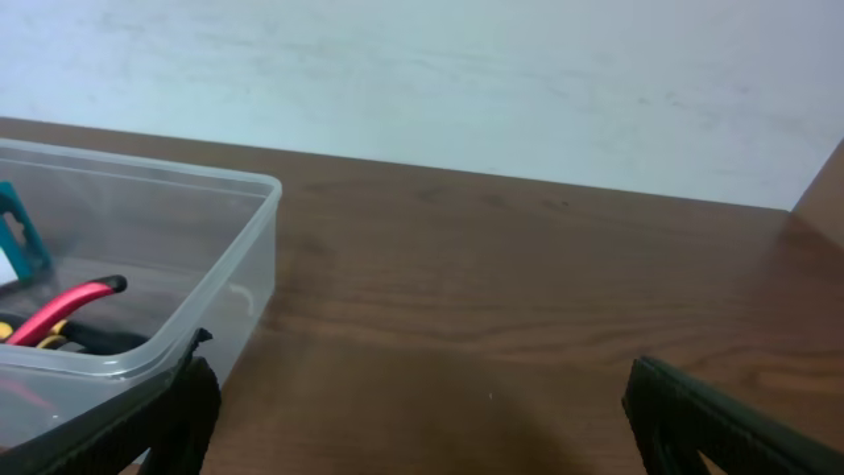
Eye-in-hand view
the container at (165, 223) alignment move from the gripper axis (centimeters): left: 20, down: 6
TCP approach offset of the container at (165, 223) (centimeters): 24
